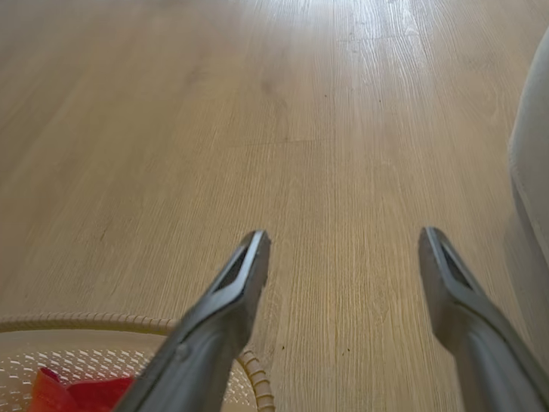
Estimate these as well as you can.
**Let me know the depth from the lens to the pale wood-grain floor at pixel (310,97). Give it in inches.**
25.3 in

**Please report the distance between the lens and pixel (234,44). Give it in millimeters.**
810 mm

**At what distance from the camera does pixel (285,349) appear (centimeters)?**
40.2 cm

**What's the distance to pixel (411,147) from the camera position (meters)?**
0.522 m

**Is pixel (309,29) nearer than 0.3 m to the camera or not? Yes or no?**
No

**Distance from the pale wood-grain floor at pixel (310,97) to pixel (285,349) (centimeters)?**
41.8 cm

